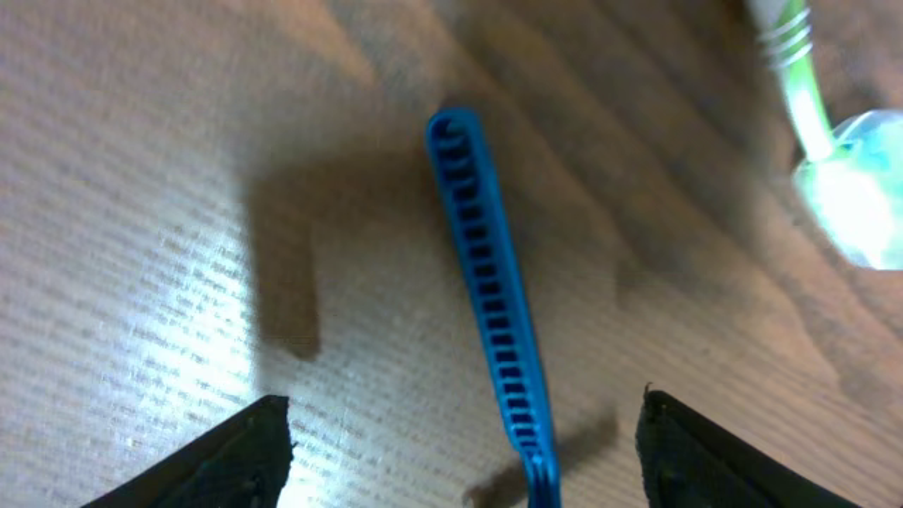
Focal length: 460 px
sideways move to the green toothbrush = Right 3.9 inches
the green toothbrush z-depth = 4.5 inches
